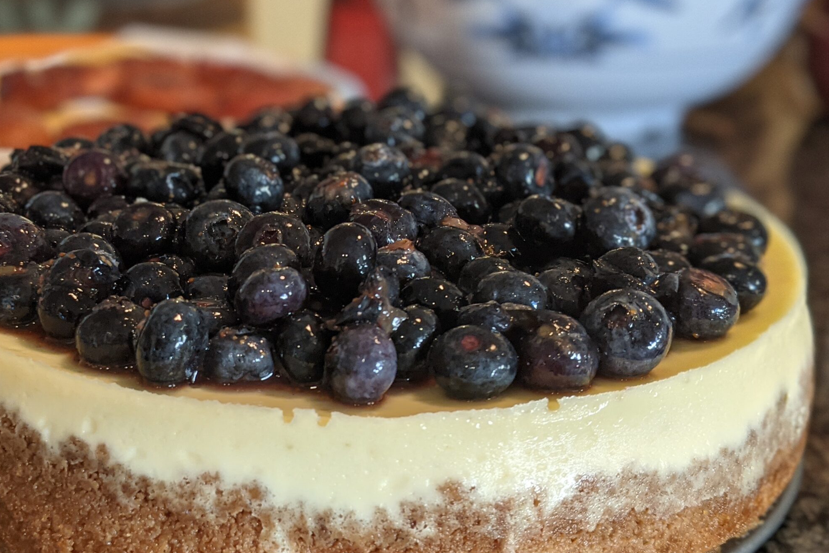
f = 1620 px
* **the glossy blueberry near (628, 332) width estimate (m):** 0.018
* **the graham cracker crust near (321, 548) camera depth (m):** 0.373
